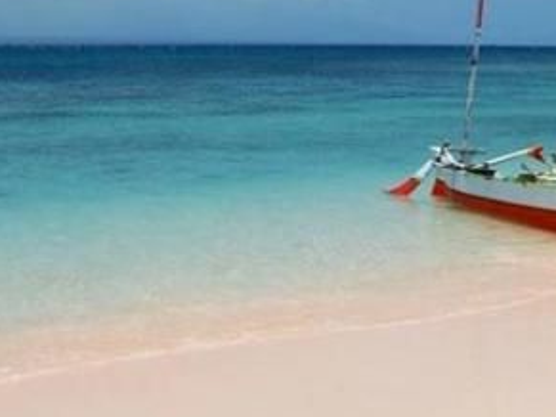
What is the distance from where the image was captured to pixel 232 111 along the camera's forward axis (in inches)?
1308

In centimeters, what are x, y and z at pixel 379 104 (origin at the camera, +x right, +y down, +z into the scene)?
(334, -345, 3764)

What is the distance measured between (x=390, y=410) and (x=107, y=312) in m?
3.65

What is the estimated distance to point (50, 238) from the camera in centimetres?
1291

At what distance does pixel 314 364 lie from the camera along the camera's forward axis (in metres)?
7.53

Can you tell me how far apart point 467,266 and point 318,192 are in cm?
540

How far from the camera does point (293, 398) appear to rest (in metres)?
6.78

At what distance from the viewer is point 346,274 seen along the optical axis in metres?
10.7

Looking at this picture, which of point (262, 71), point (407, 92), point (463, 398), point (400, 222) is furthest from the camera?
point (262, 71)

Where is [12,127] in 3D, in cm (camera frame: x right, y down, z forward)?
(-612, -192, 2789)

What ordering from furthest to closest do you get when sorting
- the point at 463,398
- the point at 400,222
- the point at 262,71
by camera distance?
the point at 262,71
the point at 400,222
the point at 463,398

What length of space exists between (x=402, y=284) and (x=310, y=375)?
123 inches

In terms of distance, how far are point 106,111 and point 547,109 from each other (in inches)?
550

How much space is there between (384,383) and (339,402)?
1.57 feet

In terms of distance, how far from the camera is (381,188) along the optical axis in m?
16.8

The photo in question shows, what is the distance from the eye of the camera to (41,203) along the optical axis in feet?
50.8

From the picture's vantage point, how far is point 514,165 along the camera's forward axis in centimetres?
2124

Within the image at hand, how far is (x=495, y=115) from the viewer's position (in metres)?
34.4

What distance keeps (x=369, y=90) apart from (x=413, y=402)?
40.9 meters

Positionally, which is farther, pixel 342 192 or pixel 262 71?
pixel 262 71

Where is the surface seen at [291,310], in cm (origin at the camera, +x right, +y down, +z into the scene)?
(12, 82, 928)

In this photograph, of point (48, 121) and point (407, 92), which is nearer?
point (48, 121)

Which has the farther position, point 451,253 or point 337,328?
point 451,253
